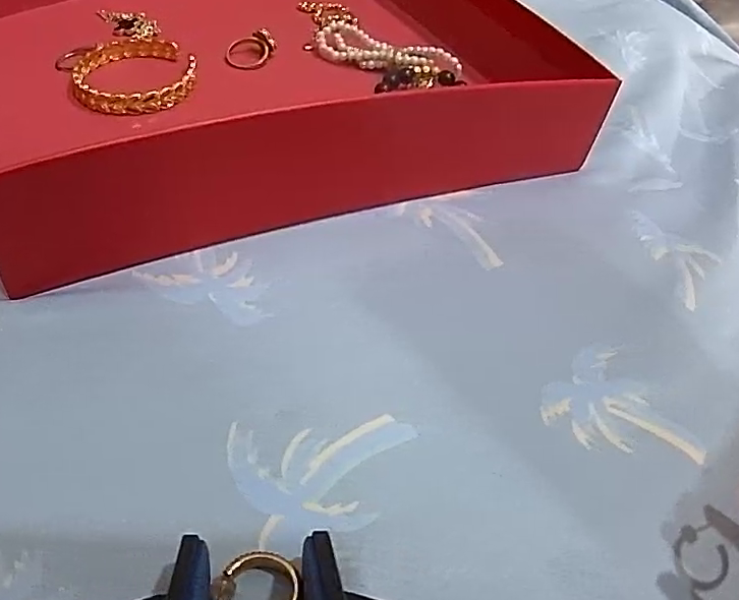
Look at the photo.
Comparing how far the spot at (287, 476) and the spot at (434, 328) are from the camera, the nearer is the spot at (287, 476).
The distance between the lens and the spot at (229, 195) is 183 millimeters.
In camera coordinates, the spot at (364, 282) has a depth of 191 millimeters.
